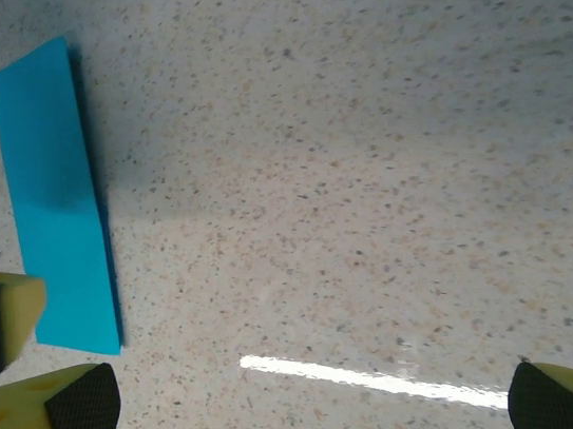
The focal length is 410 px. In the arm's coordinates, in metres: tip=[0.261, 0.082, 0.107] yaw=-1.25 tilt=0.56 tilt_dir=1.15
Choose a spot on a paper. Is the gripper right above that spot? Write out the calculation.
Paper: at (57, 195)
Spot straight below the gripper: (406, 288)
Offset right in the picture ~ -0.233 m
Offset up in the picture ~ 0.043 m
Picture right, in the arm's axes = (cos(yaw), sin(yaw)) = (cos(-1.25), sin(-1.25)) = (0.315, -0.949)
Picture up, in the arm's axes = (-sin(yaw), cos(yaw)) = (0.949, 0.315)
Move = offset right * picture right + offset up * picture up = -0.233 * (0.315, -0.949) + 0.043 * (0.949, 0.315) = (-0.033, 0.235) m
Target = tip + move = (0.261, 0.082) + (-0.033, 0.235) = (0.228, 0.317) m
Length of the move = sqrt((-0.033)**2 + 0.235**2) = 0.237 m
Lined up (within 0.02 m)? 0.237 >= 0.02, so no
